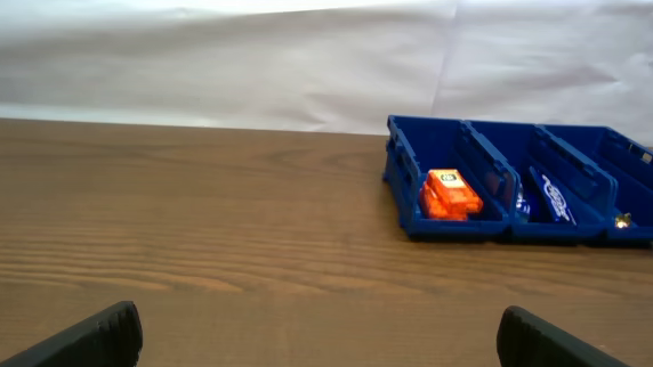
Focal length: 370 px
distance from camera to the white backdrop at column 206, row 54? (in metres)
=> 0.53 m.
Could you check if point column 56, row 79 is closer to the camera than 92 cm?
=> Yes.
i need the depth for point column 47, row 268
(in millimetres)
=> 316 mm.
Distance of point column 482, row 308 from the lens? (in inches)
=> 13 in.
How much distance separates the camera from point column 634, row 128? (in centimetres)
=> 62 cm.
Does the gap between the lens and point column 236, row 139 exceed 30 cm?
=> Yes.
